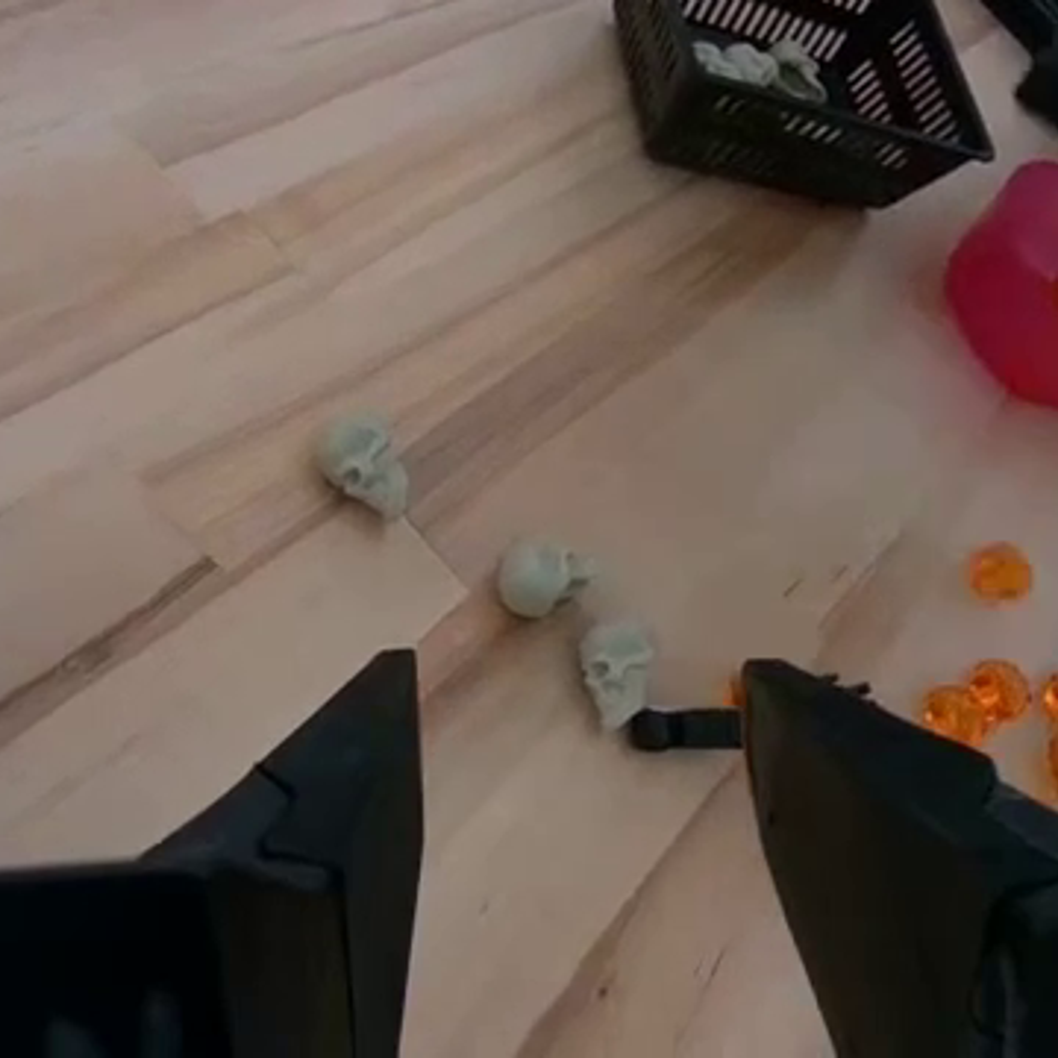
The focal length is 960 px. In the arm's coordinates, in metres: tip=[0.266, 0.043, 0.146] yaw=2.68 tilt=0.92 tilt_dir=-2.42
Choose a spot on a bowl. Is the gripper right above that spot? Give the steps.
Bowl: pixel (1041, 280)
Where the gripper would land: (308, 878)
Offset right in the picture ≈ 0.271 m
Offset up in the picture ≈ 0.249 m
Picture right, in the arm's axes = (cos(yaw), sin(yaw)) = (cos(2.68), sin(2.68)) = (-0.895, 0.445)
Picture up, in the arm's axes = (-sin(yaw), cos(yaw)) = (-0.445, -0.895)
Move = offset right * picture right + offset up * picture up = 0.271 * (-0.895, 0.445) + 0.249 * (-0.445, -0.895) = (-0.353, -0.102) m
Target = tip + move = (0.266, 0.043) + (-0.353, -0.102) = (-0.087, -0.059) m
Distance to move = sqrt((-0.353)^2 + (-0.102)^2) = 0.367 m
Lined up (within 0.02 m)? 0.367 >= 0.02, so no
